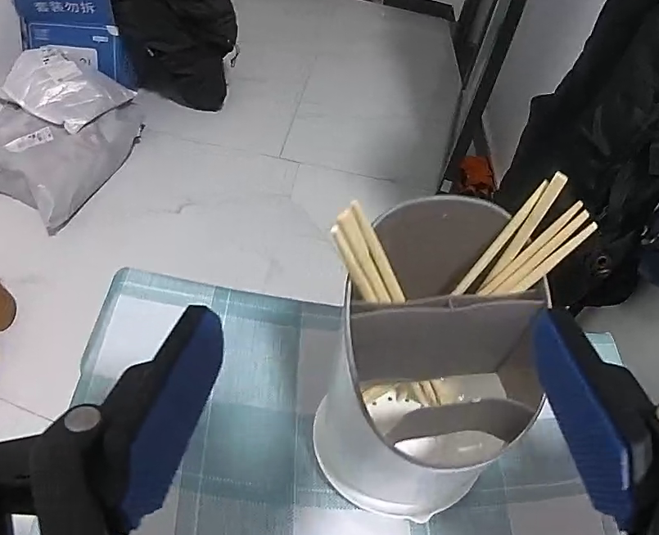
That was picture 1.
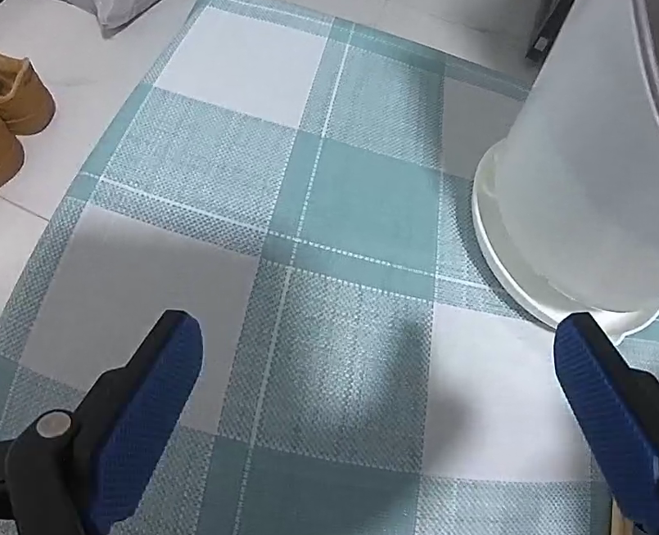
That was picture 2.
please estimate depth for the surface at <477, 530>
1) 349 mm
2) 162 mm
2) 162 mm
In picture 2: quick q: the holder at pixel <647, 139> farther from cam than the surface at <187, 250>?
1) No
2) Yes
1) No
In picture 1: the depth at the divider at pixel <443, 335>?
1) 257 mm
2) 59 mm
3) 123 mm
1) 257 mm
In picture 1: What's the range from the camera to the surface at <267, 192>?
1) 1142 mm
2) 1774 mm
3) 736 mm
1) 1142 mm
